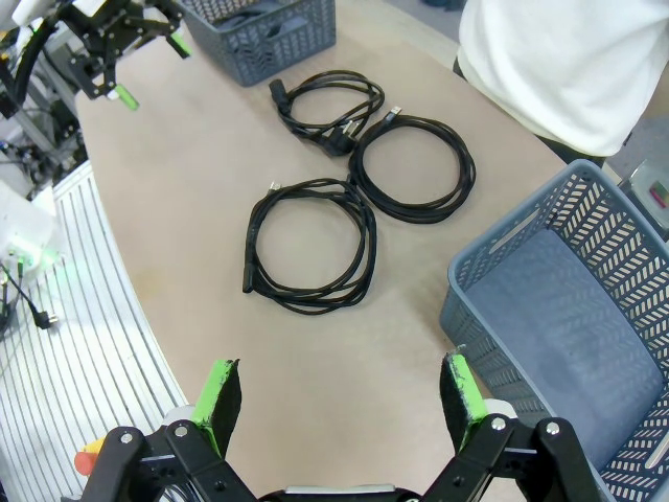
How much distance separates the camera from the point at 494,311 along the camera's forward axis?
1.311 ft

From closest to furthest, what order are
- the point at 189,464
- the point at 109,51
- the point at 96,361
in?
the point at 189,464, the point at 109,51, the point at 96,361

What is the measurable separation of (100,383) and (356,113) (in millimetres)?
620

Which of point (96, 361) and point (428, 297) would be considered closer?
point (428, 297)

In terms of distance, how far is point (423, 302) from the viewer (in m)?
0.41

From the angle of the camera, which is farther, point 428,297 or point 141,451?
point 428,297

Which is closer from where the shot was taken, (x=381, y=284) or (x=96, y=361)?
(x=381, y=284)

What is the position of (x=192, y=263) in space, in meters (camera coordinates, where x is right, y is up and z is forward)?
(-0.182, -0.005, 0.465)

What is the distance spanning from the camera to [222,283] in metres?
0.45

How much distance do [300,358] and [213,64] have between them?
0.57 meters

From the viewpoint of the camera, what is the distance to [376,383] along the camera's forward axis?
384mm

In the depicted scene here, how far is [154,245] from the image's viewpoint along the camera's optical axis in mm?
483

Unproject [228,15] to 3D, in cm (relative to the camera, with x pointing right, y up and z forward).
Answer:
(-23.8, 54.8, 70.6)

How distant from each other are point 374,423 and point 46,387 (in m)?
0.63

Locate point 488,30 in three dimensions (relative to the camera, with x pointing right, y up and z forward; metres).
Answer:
(0.223, 0.329, 0.446)

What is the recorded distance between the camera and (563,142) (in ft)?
1.58

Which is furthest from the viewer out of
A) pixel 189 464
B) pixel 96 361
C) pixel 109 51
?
pixel 96 361

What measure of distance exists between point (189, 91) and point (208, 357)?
1.572 feet

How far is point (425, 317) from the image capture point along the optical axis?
40.8cm

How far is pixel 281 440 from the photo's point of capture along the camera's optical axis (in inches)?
14.45

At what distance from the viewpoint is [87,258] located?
65.7 centimetres

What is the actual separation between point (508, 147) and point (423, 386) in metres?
0.35

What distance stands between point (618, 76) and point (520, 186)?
21.7cm
